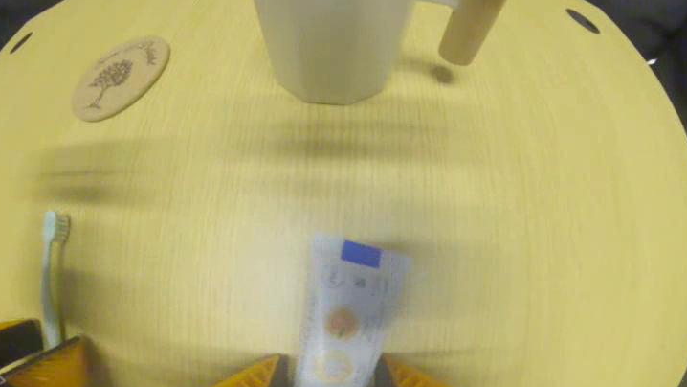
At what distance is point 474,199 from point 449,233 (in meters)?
0.026

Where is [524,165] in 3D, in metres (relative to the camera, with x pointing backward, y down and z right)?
(-0.166, -0.024, 0.107)

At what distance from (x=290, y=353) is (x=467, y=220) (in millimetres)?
113

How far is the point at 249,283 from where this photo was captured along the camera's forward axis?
13.5 centimetres

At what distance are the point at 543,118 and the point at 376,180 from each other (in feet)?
0.446

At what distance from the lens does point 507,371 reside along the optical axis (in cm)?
12.5

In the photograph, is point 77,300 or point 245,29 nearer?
point 77,300

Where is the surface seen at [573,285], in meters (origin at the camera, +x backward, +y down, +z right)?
(-0.143, 0.053, 0.138)

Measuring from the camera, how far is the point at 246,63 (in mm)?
179

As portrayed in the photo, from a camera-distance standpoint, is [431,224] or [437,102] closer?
[431,224]

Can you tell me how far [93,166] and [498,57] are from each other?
0.944 feet

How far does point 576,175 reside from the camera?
0.550 feet

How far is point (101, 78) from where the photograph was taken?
0.171 m

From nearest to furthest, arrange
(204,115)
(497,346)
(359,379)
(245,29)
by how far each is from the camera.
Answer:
(359,379), (497,346), (204,115), (245,29)

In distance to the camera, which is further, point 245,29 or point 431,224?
point 245,29

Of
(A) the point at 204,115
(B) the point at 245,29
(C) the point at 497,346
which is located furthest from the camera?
(B) the point at 245,29

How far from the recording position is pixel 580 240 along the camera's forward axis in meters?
0.152

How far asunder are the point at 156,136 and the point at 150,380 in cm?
15.5

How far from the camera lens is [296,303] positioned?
13.3 centimetres

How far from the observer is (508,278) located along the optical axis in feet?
0.466

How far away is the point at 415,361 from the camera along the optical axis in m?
0.126

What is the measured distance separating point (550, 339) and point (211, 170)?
213 millimetres

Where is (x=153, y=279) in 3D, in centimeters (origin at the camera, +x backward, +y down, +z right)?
(-13.1, 4.5, -9.5)
